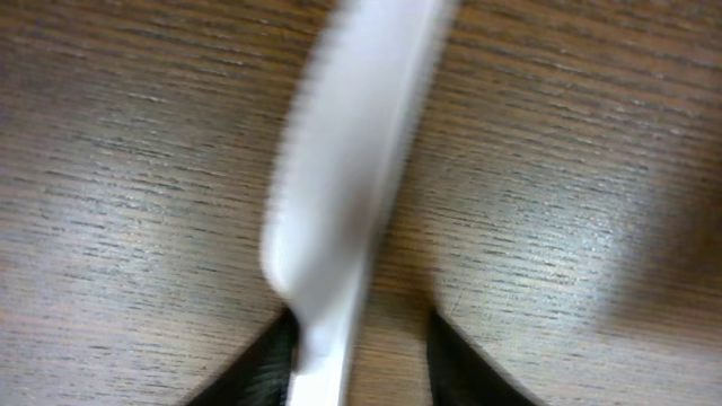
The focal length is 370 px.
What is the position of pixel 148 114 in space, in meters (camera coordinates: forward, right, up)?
(0.069, -0.041, 0.017)

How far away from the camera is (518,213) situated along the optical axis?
0.080 metres

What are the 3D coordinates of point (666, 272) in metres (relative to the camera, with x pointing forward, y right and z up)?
(0.087, 0.073, -0.016)

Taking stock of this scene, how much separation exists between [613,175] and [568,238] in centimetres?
1.7

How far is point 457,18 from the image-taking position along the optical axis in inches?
2.42

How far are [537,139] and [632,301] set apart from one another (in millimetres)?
55

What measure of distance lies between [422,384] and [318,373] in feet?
0.101

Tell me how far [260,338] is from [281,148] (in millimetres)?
41

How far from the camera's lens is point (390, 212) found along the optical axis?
0.261ft

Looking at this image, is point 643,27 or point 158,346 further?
point 158,346

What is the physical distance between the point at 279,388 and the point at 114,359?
58 millimetres

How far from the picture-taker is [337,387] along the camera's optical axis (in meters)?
0.107

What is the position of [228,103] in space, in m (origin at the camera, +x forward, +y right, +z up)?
(0.068, -0.025, 0.019)

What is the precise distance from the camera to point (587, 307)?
0.304 ft

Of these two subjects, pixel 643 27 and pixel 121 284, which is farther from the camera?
pixel 121 284

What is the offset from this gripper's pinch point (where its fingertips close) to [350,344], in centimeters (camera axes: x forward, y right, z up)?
(0.4, -0.2, -0.4)

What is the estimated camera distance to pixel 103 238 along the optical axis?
0.271 feet

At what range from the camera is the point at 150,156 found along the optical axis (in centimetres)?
7.3

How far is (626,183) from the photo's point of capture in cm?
7.6

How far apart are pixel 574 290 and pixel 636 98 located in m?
0.047

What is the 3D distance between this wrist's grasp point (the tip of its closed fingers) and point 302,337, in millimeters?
15

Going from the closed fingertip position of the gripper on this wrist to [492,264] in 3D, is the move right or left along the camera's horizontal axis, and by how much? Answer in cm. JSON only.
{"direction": "right", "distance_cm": 3.2}

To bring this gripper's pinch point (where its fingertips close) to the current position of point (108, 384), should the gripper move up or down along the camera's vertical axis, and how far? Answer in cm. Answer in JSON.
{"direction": "down", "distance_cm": 2.0}

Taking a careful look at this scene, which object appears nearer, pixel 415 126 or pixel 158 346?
pixel 415 126

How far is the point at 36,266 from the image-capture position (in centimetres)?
8.7
